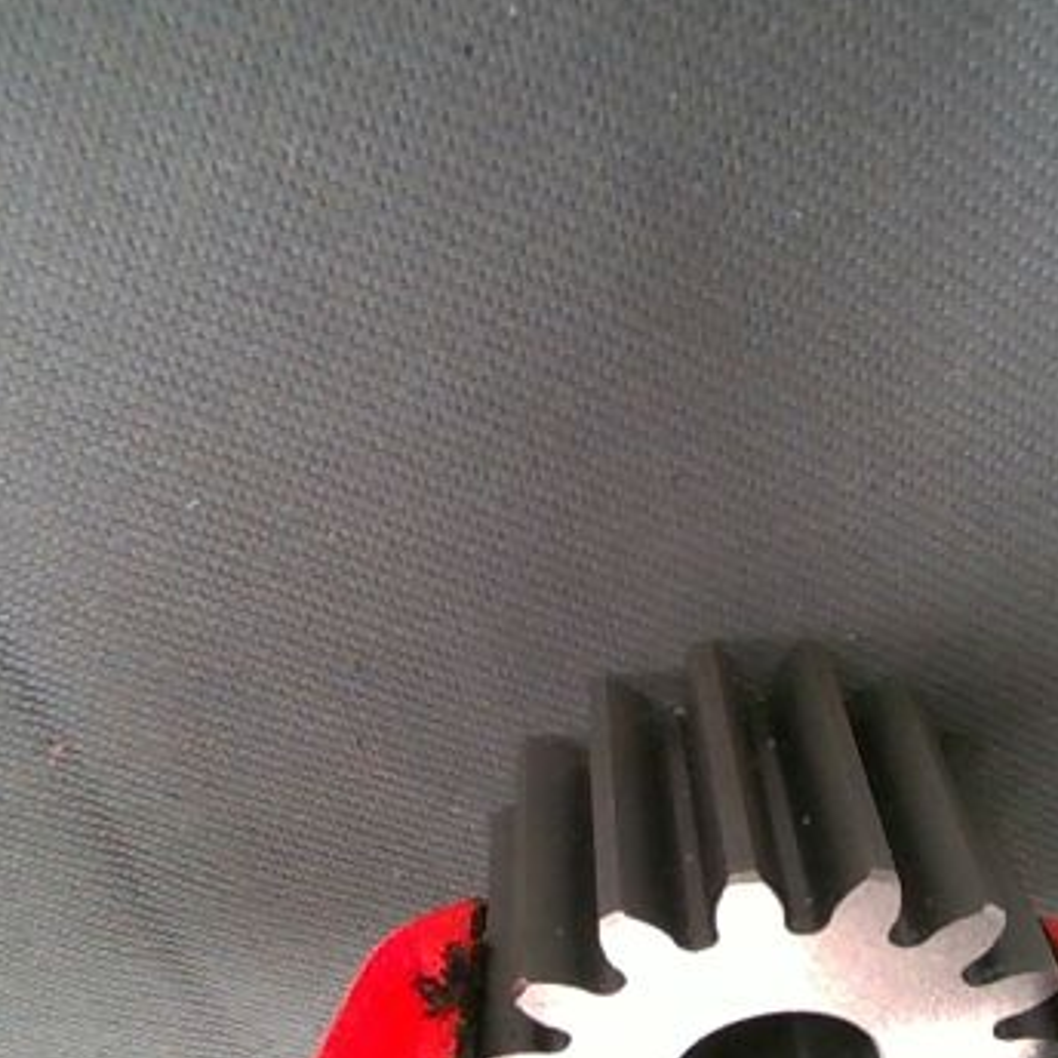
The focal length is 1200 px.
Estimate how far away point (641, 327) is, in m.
0.076
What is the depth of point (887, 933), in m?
0.076
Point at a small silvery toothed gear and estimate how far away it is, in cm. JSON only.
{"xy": [770, 973], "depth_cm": 7.7}
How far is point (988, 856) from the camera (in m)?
0.083
